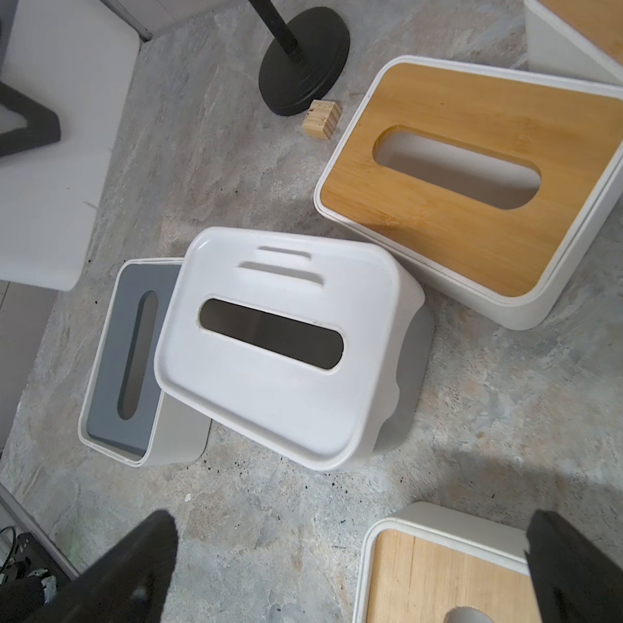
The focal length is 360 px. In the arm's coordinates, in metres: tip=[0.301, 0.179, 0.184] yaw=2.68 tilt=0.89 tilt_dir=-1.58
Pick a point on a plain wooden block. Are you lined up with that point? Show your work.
Plain wooden block: pixel (323, 113)
Where the gripper would land if it went straight down: (478, 479)
Offset right in the image ≈ -0.115 m
Offset up in the image ≈ 0.316 m
Image right, in the arm's axes = (cos(yaw), sin(yaw)) = (cos(2.68), sin(2.68)) = (-0.895, 0.445)
Image up, in the arm's axes = (-sin(yaw), cos(yaw)) = (-0.445, -0.895)
Move = offset right * image right + offset up * image up = -0.115 * (-0.895, 0.445) + 0.316 * (-0.445, -0.895) = (-0.038, -0.334) m
New position = tip + move = (0.301, 0.179) + (-0.038, -0.334) = (0.263, -0.155) m
Length of the move = sqrt((-0.038)^2 + (-0.334)^2) = 0.336 m
Lined up (within 0.02 m)? 0.336 >= 0.02, so no
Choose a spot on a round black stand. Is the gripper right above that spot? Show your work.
Round black stand: pixel (305, 57)
Where the gripper would land if it went straight down: (478, 479)
Offset right in the image ≈ -0.139 m
Offset up in the image ≈ 0.398 m
Image right, in the arm's axes = (cos(yaw), sin(yaw)) = (cos(2.68), sin(2.68)) = (-0.895, 0.445)
Image up, in the arm's axes = (-sin(yaw), cos(yaw)) = (-0.445, -0.895)
Move = offset right * image right + offset up * image up = -0.139 * (-0.895, 0.445) + 0.398 * (-0.445, -0.895) = (-0.053, -0.418) m
New position = tip + move = (0.301, 0.179) + (-0.053, -0.418) = (0.248, -0.239) m
Length of the move = sqrt((-0.053)^2 + (-0.418)^2) = 0.421 m
Lined up (within 0.02 m)? 0.421 >= 0.02, so no
